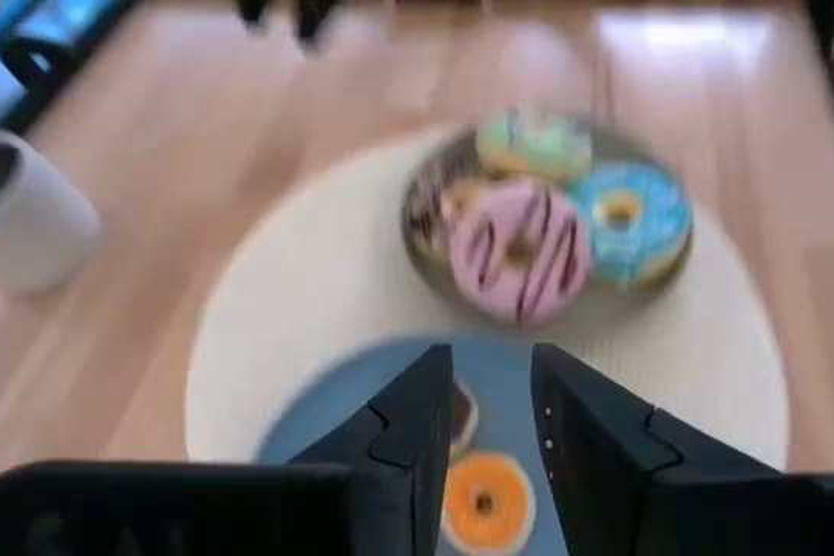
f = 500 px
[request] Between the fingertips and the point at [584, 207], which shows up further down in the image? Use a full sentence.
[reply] In the image, the fingertips appear further down.
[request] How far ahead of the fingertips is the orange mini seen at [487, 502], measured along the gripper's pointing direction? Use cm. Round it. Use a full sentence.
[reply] In the pointing direction, the distance still to close between the jaws and the orange mini seen at [487, 502] is 10 cm.
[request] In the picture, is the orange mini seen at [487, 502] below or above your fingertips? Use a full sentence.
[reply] In the picture, the orange mini seen at [487, 502] is below the fingertips.
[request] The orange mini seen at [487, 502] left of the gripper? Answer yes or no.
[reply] No.
